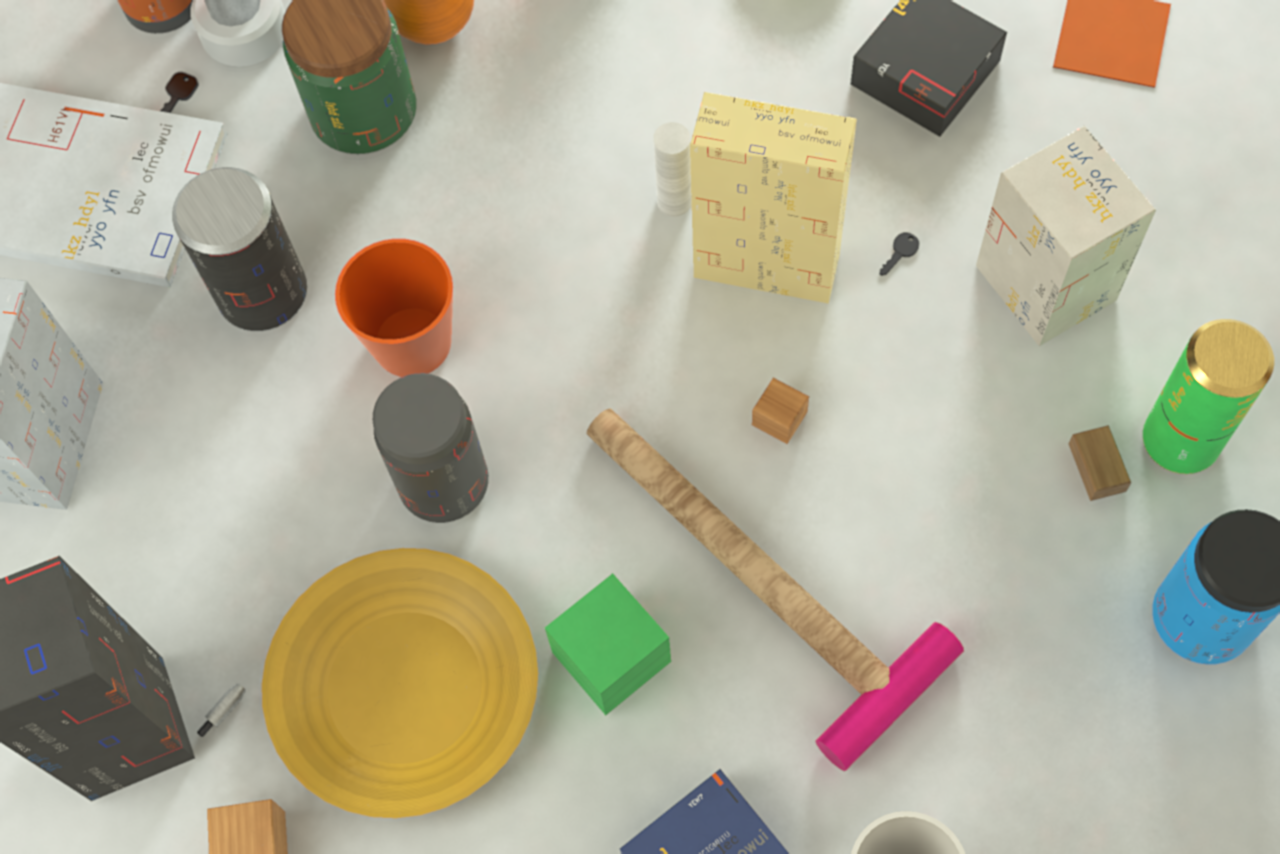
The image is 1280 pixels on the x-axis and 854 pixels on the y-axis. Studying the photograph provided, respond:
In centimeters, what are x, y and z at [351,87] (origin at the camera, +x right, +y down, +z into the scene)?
(-20.1, -23.7, 125.7)

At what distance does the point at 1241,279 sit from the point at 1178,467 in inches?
6.36

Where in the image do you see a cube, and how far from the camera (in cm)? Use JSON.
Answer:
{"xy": [609, 644], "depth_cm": 112.6}

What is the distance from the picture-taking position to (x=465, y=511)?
3.972 feet

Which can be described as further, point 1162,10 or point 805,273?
point 1162,10

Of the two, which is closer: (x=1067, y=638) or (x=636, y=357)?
(x=1067, y=638)

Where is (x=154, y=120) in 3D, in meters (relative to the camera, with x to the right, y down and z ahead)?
(-0.362, -0.228, 1.344)

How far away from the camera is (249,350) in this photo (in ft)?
4.200

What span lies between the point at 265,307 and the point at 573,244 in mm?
224

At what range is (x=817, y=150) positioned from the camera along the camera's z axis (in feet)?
3.677

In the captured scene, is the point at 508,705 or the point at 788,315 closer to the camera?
the point at 508,705

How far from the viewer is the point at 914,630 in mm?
1179

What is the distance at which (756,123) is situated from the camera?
44.50 inches

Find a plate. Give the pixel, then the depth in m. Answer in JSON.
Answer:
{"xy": [399, 683], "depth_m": 1.175}

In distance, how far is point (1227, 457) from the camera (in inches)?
47.95

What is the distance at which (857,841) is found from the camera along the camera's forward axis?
1018mm

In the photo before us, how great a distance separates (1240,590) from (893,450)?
0.858 feet

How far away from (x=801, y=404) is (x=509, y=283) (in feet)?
0.767

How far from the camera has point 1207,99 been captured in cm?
133.0
